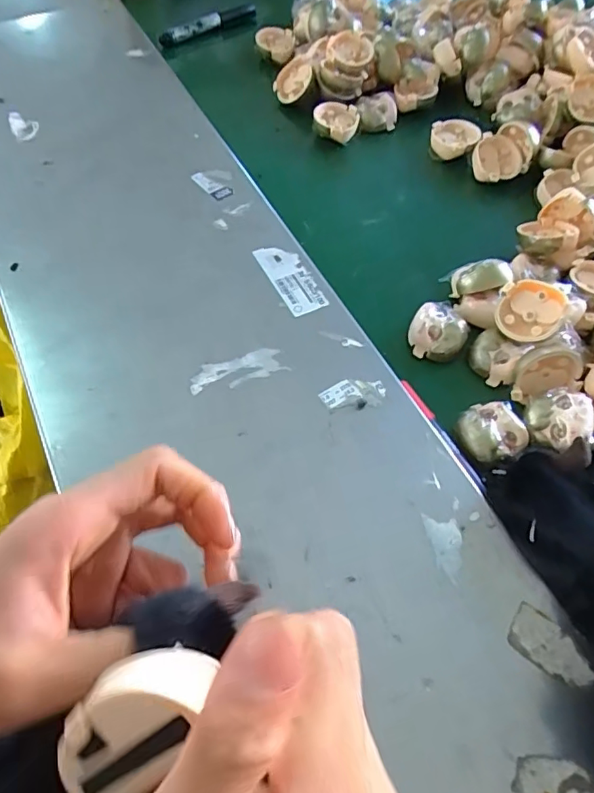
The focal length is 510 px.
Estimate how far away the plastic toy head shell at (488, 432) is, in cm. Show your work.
Opposite edges: (456, 431), (528, 431)
Physical span ≈ 5.2 cm
Apparent span = 528 − 456 = 72 px
Depth = focal length × physical span / apparent span = 510 × 5.2 / 72 = 36.8 cm
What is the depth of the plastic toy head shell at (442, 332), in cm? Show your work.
Opposite edges: (407, 332), (469, 332)
Physical span ≈ 5.1 cm
Apparent span = 469 − 407 = 62 px
Depth = focal length × physical span / apparent span = 510 × 5.1 / 62 = 42.0 cm
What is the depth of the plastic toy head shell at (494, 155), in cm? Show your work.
Opposite edges: (471, 158), (522, 158)
Physical span ≈ 5.2 cm
Apparent span = 522 − 471 = 51 px
Depth = focal length × physical span / apparent span = 510 × 5.2 / 51 = 52.0 cm
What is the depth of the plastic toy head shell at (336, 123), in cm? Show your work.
Opposite edges: (312, 123), (359, 123)
Physical span ≈ 5.1 cm
Apparent span = 359 − 312 = 47 px
Depth = focal length × physical span / apparent span = 510 × 5.1 / 47 = 55.3 cm
